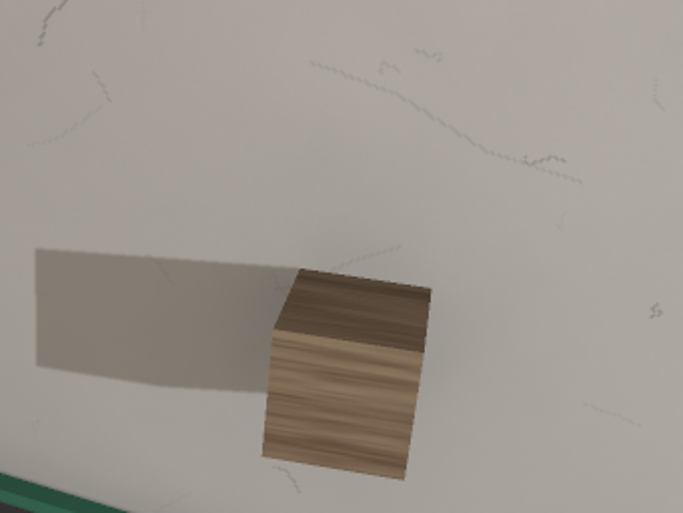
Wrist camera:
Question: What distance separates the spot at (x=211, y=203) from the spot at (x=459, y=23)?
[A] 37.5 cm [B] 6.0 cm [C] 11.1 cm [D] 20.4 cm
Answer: B

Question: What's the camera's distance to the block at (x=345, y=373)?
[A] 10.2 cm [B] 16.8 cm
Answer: B

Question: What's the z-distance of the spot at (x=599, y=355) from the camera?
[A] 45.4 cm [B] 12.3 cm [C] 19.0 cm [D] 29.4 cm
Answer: C

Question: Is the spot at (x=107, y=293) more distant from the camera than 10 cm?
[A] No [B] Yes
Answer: B

